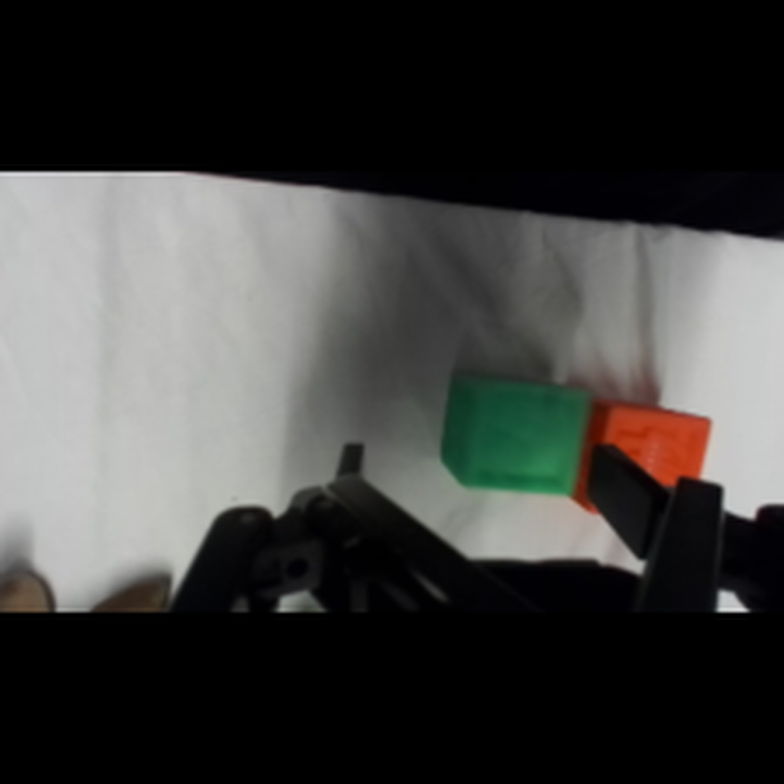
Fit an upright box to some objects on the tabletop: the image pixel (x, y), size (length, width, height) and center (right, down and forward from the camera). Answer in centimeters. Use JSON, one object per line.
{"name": "green cube", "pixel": [498, 435], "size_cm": [6.7, 5.6, 4.1], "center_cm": [6.4, 2.2, 23.5]}

